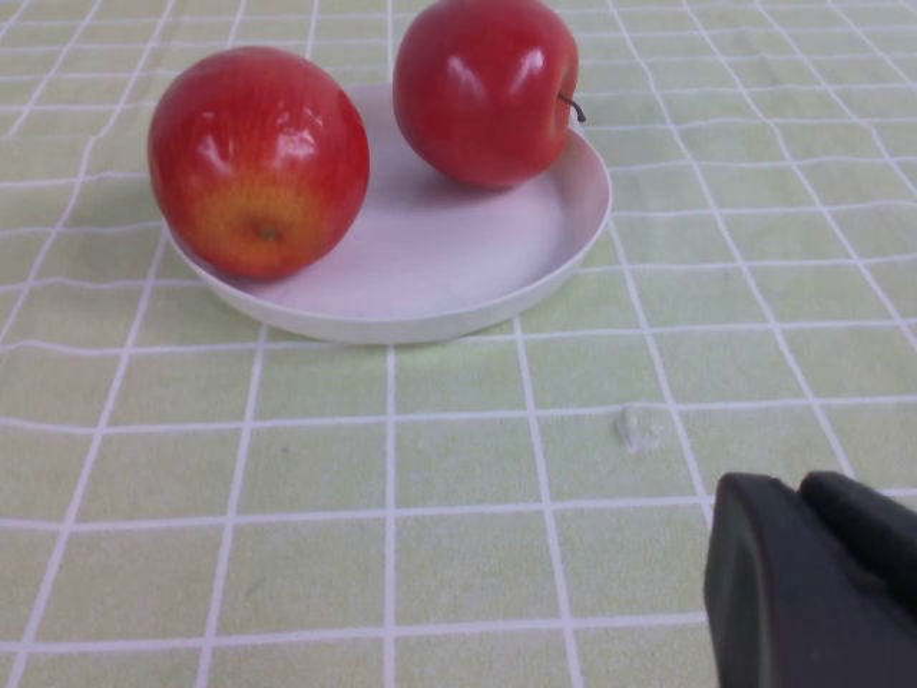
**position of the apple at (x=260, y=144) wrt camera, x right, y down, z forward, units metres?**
(-0.066, -0.072, 0.297)

